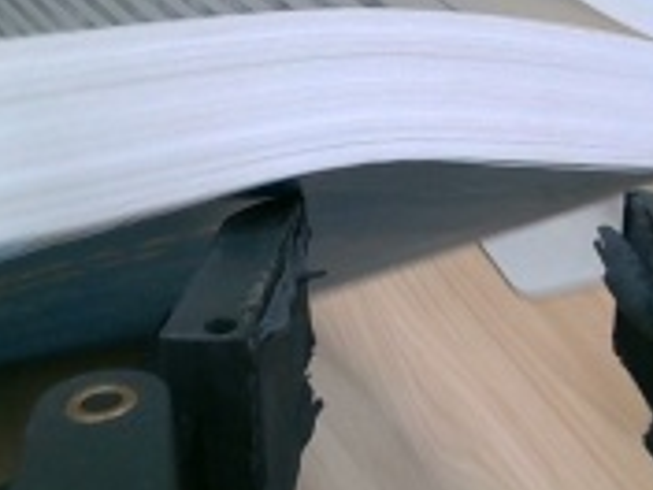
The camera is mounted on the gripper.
The range from the camera to the book at pixel 168,102 is 4.2 inches.
The camera is separated from point 87,87 by 4.1 inches.
Seen from the camera, point 294,135 lies at a depth of 4.4 inches.
The z-distance from the camera to point 5,243 is 4.0 inches.
From the book at pixel 168,102 to point 443,384 it is 9.3 inches.
The camera is separated from point 343,425 by 11.8 inches.
